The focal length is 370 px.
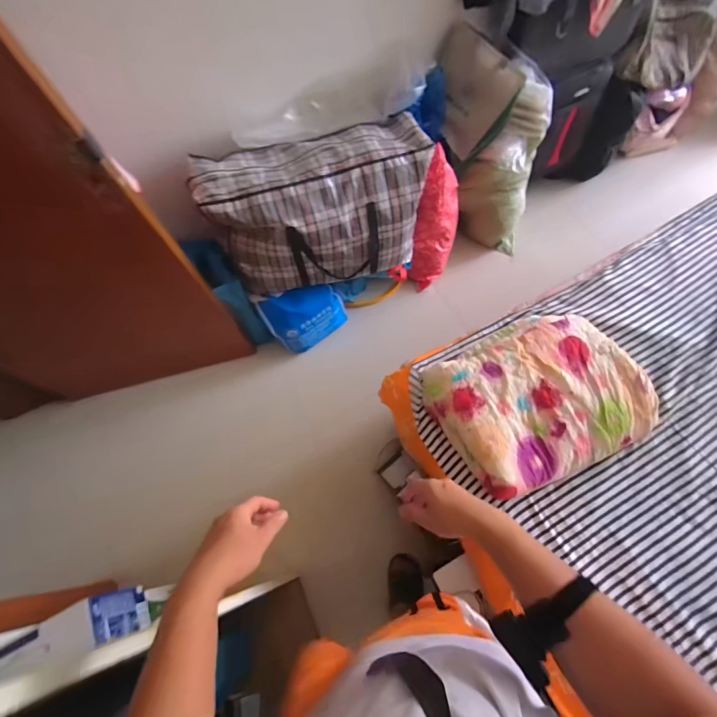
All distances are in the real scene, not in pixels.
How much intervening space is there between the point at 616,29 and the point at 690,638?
1.773 meters

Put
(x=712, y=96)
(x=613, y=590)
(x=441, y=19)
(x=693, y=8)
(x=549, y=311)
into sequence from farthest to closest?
(x=712, y=96)
(x=693, y=8)
(x=441, y=19)
(x=549, y=311)
(x=613, y=590)

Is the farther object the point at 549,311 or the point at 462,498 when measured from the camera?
the point at 549,311

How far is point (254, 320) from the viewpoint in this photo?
4.899 ft

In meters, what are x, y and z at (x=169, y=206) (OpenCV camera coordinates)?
(-0.553, -0.447, 1.115)

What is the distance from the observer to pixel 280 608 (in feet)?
3.884

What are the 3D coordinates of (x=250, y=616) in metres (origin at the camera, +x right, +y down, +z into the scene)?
(-0.334, 0.801, 1.142)

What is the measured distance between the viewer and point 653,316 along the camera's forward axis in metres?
0.944

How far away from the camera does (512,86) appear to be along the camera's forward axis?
1.163 meters

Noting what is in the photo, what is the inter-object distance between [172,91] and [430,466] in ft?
3.812

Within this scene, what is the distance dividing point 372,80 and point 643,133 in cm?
134.5

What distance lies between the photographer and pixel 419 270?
5.189ft

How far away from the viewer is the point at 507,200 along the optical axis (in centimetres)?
154.2

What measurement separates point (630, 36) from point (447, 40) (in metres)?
0.686

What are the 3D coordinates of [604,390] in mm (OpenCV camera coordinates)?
(556, 72, 810)

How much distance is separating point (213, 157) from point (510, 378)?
3.388 feet

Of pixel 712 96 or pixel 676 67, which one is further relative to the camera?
pixel 712 96

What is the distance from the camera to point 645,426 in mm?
812

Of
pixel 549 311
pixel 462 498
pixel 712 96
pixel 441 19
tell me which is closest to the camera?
pixel 462 498

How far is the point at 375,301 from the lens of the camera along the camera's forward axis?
64.58 inches

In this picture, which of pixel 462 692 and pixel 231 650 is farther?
pixel 231 650

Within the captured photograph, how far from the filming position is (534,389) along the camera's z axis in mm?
833

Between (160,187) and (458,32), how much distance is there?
1.032 meters
